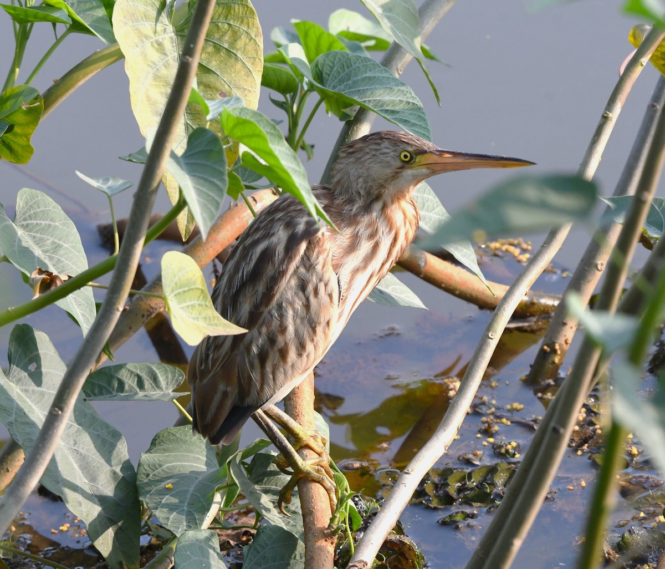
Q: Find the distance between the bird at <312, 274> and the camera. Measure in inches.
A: ~24.0 inches.
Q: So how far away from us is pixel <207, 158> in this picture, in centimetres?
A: ~38.9 centimetres.
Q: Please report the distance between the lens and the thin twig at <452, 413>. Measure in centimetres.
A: ~57.8 centimetres.
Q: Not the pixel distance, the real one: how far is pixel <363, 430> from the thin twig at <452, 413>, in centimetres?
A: ~22.2 centimetres.
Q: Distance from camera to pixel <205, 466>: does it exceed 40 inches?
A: No.
